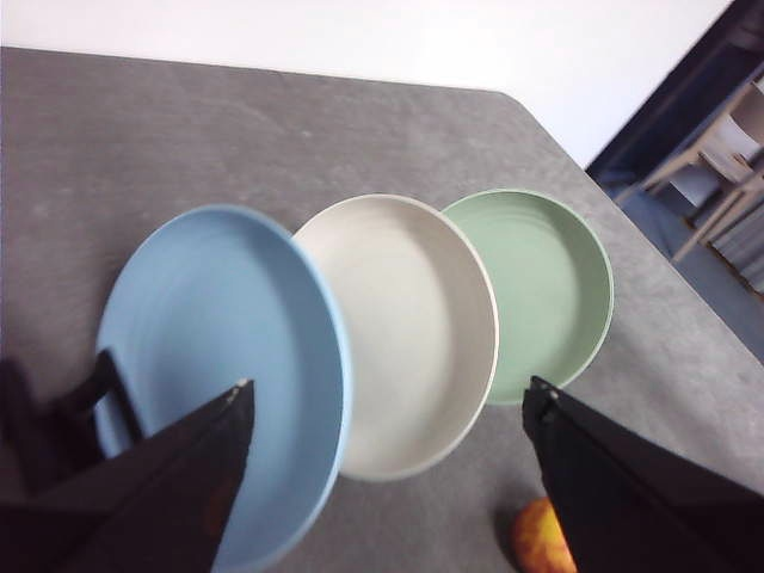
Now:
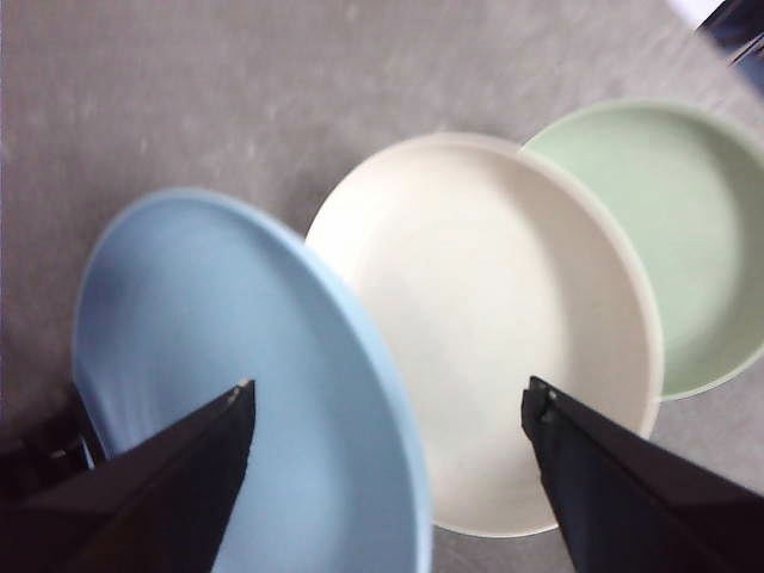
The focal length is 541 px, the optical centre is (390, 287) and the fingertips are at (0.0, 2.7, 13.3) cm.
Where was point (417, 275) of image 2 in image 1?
[352, 296]
